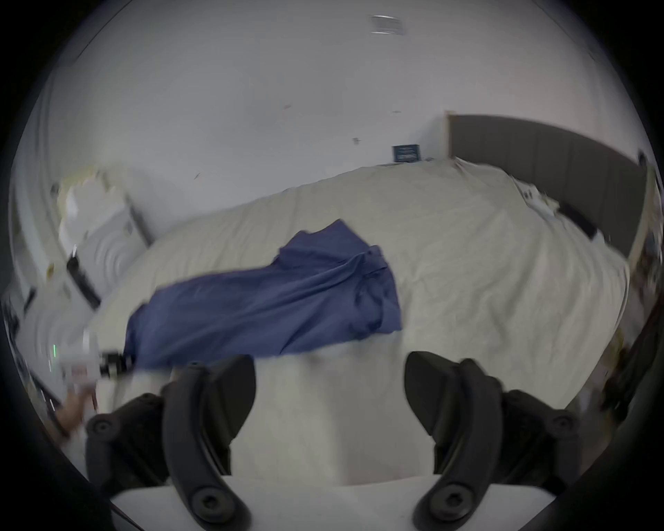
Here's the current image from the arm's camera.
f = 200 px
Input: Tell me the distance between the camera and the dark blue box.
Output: Roughly 104 centimeters
